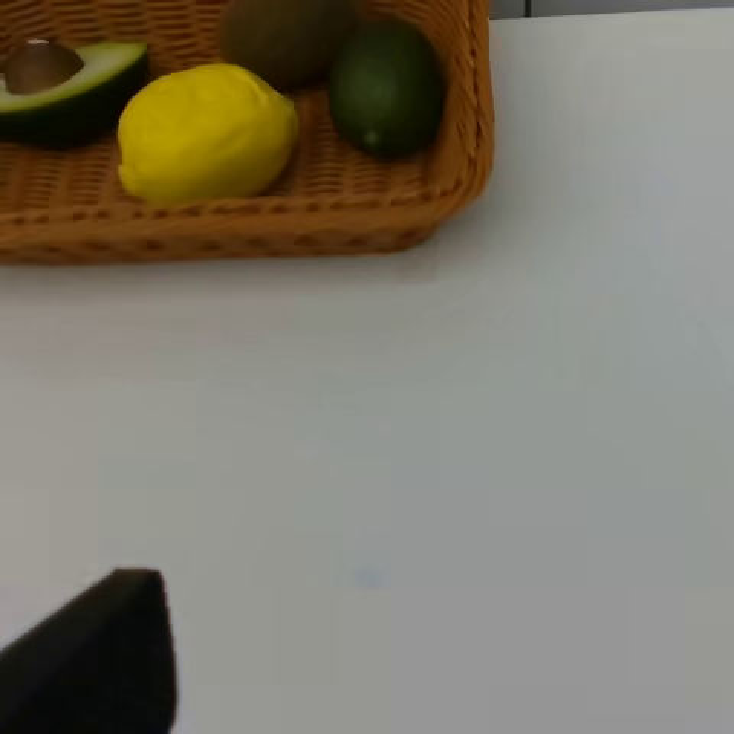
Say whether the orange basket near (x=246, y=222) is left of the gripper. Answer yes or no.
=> Yes
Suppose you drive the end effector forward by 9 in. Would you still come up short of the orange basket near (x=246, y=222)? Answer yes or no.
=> Yes
